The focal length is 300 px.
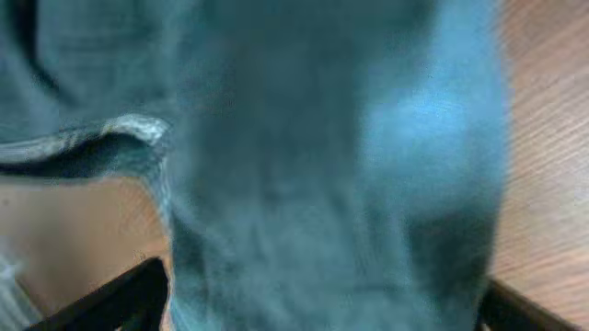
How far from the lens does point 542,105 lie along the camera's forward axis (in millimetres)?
77

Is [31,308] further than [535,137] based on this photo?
Yes

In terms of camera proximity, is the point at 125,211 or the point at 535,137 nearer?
the point at 535,137

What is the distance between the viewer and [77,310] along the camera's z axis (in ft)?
0.21

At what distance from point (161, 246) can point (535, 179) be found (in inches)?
7.07

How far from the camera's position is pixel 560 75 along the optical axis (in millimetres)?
74

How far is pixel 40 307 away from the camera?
0.32 m

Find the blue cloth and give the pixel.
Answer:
[322,165]

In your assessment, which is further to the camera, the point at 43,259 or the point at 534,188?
the point at 43,259

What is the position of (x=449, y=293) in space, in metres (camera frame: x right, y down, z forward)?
(0.047, 0.039, 0.089)

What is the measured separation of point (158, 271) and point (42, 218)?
0.770 feet

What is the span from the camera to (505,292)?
0.07m

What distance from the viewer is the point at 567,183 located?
7.9 centimetres

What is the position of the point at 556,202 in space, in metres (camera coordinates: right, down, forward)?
(0.073, 0.011, 0.082)

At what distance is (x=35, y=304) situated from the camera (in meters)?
0.33

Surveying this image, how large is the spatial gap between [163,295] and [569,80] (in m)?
0.12

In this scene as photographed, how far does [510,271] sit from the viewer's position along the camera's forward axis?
9.3 cm

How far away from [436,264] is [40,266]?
355mm
